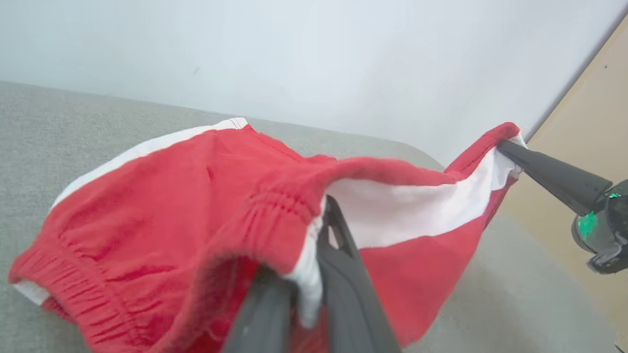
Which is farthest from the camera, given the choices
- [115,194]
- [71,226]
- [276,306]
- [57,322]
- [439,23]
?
[439,23]

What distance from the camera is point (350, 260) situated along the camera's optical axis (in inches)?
3.17

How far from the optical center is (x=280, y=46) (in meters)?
0.63

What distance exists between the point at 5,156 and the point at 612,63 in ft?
5.38

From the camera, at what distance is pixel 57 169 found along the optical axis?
0.783 feet

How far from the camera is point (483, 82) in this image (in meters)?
1.01

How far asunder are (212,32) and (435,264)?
1.693ft

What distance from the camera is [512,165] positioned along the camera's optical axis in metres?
0.29

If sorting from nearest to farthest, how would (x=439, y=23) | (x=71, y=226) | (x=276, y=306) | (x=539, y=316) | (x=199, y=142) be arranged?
(x=276, y=306), (x=71, y=226), (x=199, y=142), (x=539, y=316), (x=439, y=23)

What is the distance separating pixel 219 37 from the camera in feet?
1.85

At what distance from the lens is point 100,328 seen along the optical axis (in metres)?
0.14

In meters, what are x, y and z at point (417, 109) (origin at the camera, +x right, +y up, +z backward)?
(0.282, 0.182, -0.927)

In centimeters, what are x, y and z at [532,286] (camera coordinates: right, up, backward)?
(29.0, -14.5, -43.6)

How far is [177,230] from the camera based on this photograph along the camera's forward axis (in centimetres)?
21.6

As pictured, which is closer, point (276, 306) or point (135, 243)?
point (276, 306)

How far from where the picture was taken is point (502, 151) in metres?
0.29

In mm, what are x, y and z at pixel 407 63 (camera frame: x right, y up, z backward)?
(221, 266, -812)

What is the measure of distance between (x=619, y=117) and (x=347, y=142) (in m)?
1.15

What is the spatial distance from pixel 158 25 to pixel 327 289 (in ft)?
1.82

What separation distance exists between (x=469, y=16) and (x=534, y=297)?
684 millimetres

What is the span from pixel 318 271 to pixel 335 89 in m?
0.70

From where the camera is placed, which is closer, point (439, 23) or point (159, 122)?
point (159, 122)

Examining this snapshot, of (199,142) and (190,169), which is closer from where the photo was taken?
(190,169)
